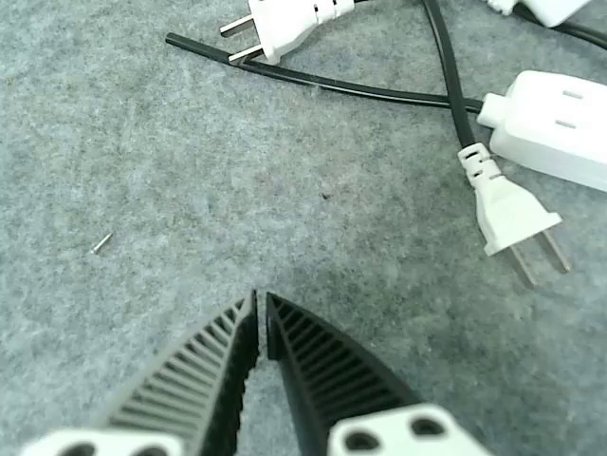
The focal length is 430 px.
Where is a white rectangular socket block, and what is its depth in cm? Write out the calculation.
Pixel: (548, 119)
Opposite edges: (537, 170), (565, 76)
Span in the image = sqrt((565 - 537)**2 + (170 - 76)**2) = 98 px
Actual span ~ 3.2 cm
Depth = focal length * actual span / span in the image = 430 * 3.2 / 98 = 14.0 cm
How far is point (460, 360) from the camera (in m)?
0.14
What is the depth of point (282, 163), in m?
0.16
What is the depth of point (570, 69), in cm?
16.2
